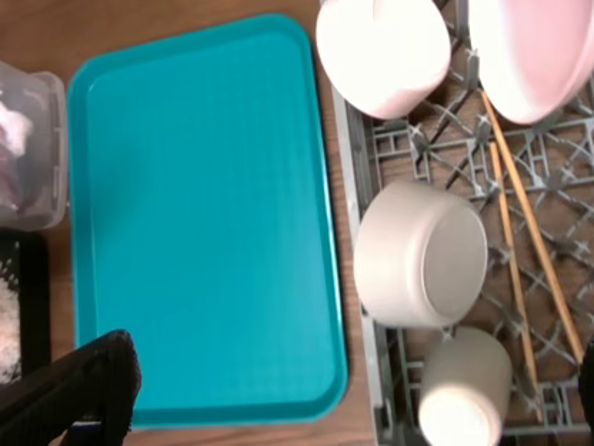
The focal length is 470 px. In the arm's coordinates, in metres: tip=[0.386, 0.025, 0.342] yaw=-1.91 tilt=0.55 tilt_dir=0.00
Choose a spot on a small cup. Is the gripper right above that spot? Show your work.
Small cup: pixel (423, 243)
Spot straight below the gripper: (425, 268)
Error right in the picture ≈ -0.002 m
Error up in the picture ≈ 0.016 m
Picture right, in the arm's axes = (cos(yaw), sin(yaw)) = (cos(-1.91), sin(-1.91)) = (-0.333, -0.943)
Picture up, in the arm's axes = (-sin(yaw), cos(yaw)) = (0.943, -0.333)
Move = error right * picture right + error up * picture up = -0.002 * (-0.333, -0.943) + 0.016 * (0.943, -0.333) = (0.016, -0.003) m
Goal = tip + move = (0.386, 0.025) + (0.016, -0.003) = (0.402, 0.022) m
Length of the move = sqrt(0.016^2 + (-0.003)^2) = 0.016 m
Lined up (within 0.02 m)? 0.016 < 0.02, so yes
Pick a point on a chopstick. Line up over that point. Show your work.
Chopstick: pixel (576, 343)
Spot straight below the gripper: (425, 268)
Error right in the picture ≈ 0.116 m
Error up in the picture ≈ -0.067 m
Picture right, in the arm's axes = (cos(yaw), sin(yaw)) = (cos(-1.91), sin(-1.91)) = (-0.333, -0.943)
Picture up, in the arm's axes = (-sin(yaw), cos(yaw)) = (0.943, -0.333)
Move = error right * picture right + error up * picture up = 0.116 * (-0.333, -0.943) + (-0.067) * (0.943, -0.333) = (-0.102, -0.087) m
Goal = tip + move = (0.386, 0.025) + (-0.102, -0.087) = (0.284, -0.062) m
Length of the move = sqrt((-0.102)^2 + (-0.087)^2) = 0.134 m
Lined up already (within 0.02 m)? 0.134 >= 0.02, so no
